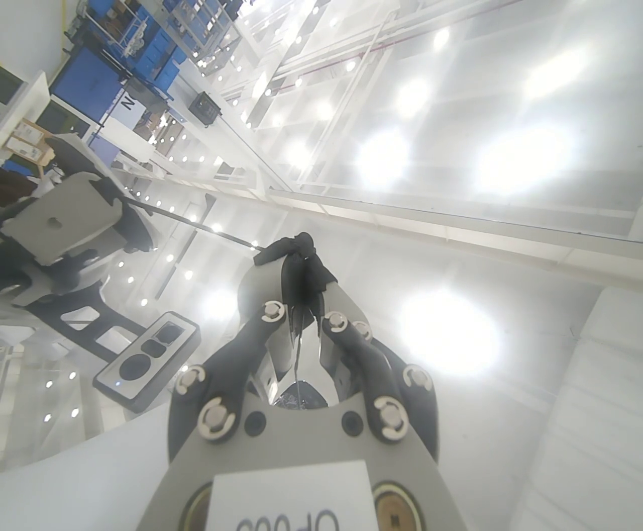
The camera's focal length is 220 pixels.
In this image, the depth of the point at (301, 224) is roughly 13.4ft.
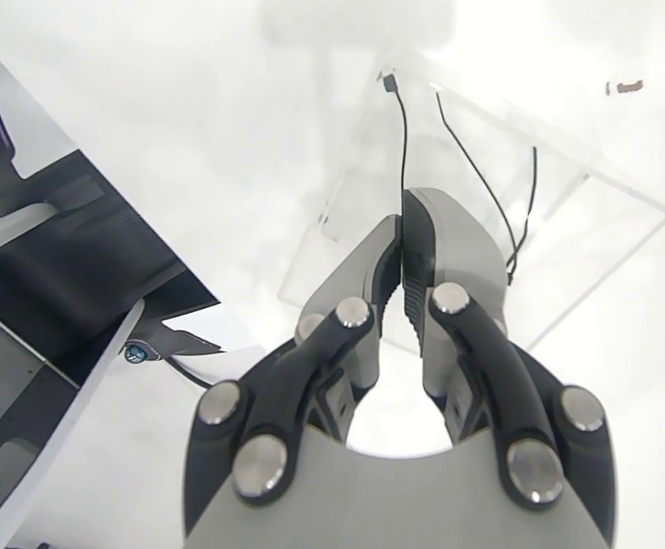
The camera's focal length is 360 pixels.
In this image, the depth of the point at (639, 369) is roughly 0.6ft.
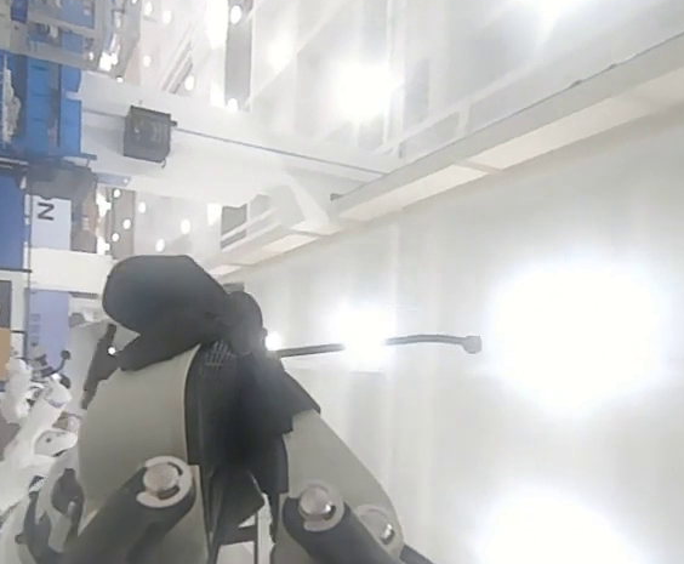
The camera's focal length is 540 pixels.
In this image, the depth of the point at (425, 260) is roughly 12.7ft.
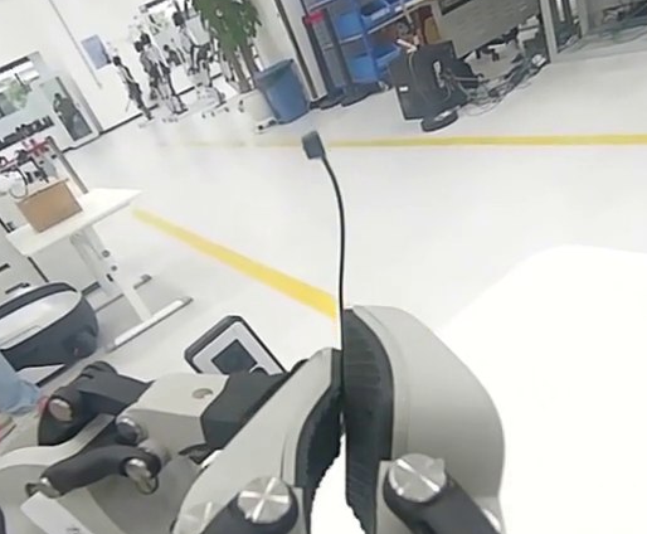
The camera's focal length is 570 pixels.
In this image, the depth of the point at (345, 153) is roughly 13.4ft.
